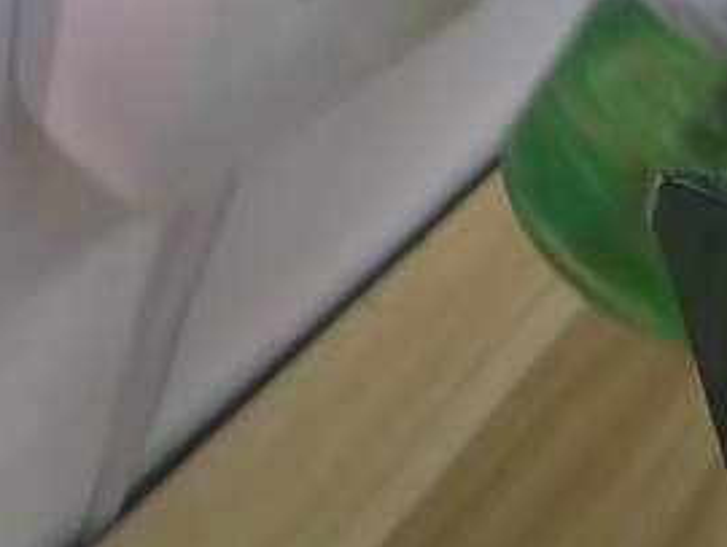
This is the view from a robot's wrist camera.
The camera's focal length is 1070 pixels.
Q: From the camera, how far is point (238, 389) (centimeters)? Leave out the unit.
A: 31.0
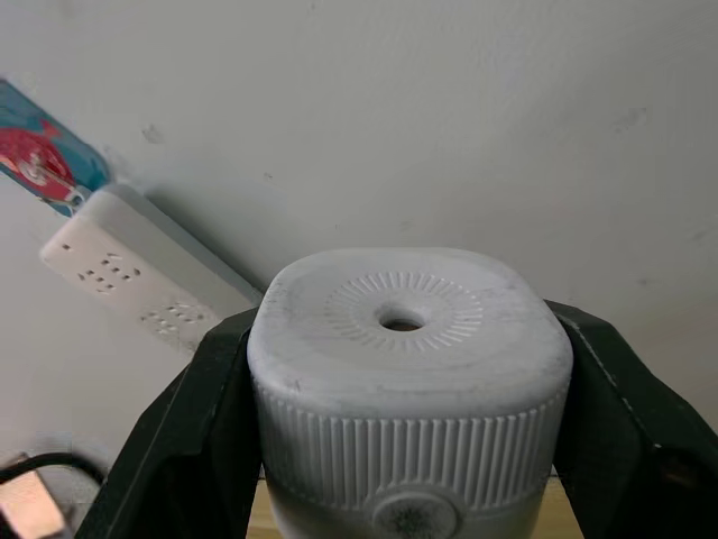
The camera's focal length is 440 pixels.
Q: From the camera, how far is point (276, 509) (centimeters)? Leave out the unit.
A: 7.4
